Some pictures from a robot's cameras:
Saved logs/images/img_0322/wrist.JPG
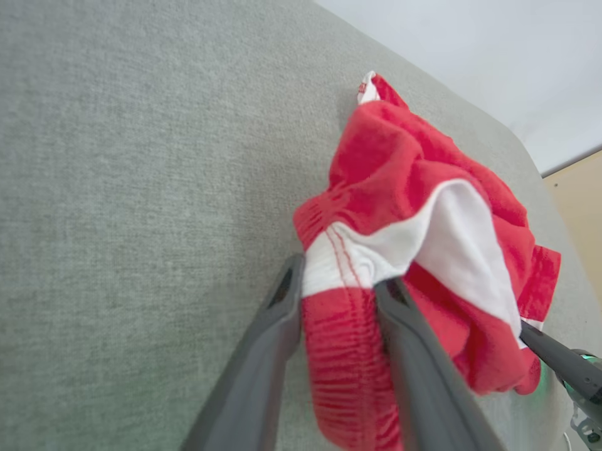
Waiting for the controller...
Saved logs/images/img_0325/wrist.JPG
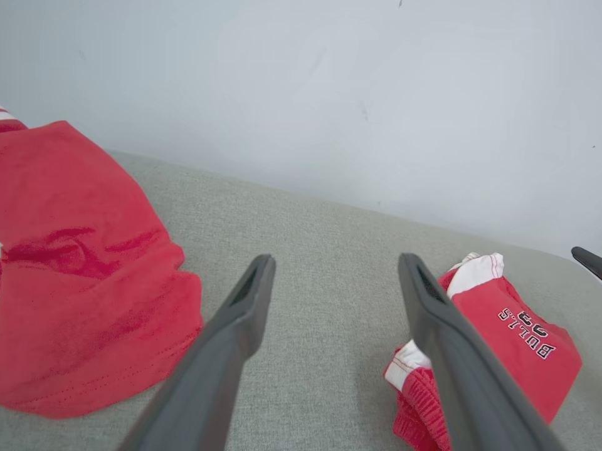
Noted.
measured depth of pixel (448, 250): 423 mm.
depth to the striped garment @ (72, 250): 221 mm.
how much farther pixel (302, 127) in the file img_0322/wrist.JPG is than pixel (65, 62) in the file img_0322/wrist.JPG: 54 mm.
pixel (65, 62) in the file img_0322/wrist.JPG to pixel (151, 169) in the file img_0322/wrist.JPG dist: 52 mm.
